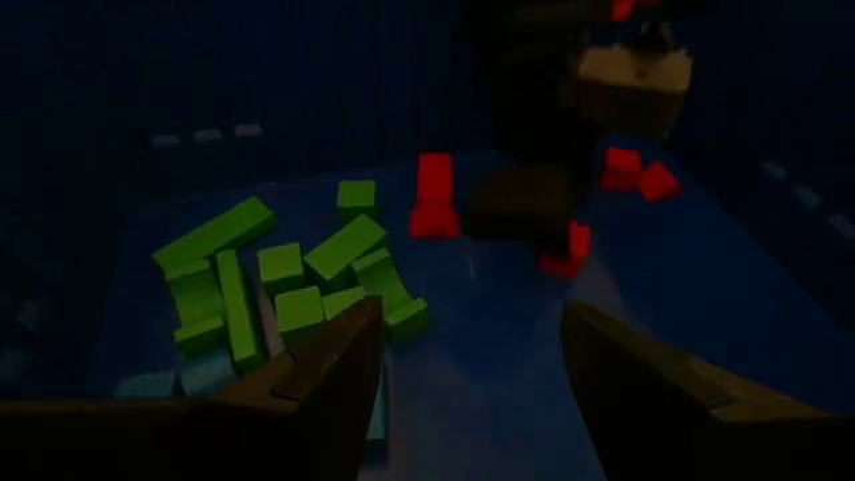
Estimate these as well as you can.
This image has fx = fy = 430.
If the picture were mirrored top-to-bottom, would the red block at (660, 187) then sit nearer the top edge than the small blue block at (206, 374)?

no

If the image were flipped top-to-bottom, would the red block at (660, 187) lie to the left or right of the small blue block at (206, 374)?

right

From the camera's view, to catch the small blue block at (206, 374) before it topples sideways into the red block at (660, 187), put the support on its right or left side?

right

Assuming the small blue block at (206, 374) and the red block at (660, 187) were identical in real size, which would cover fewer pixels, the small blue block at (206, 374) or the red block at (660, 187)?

the red block

